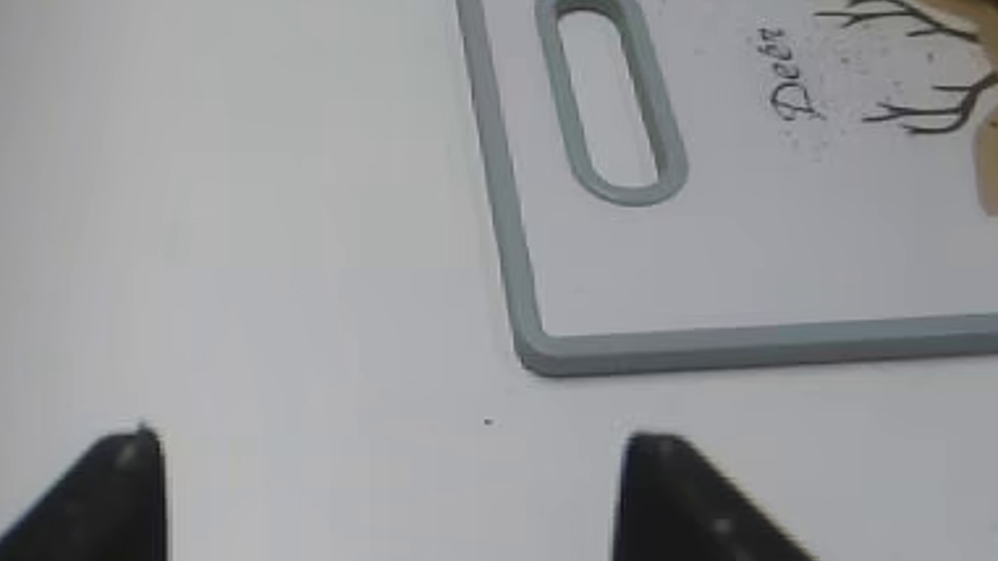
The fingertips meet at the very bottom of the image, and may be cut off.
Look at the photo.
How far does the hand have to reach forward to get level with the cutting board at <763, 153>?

31.6 cm.

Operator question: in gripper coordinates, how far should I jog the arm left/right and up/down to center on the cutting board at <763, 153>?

Right: 13.2 cm / down: 7.0 cm.

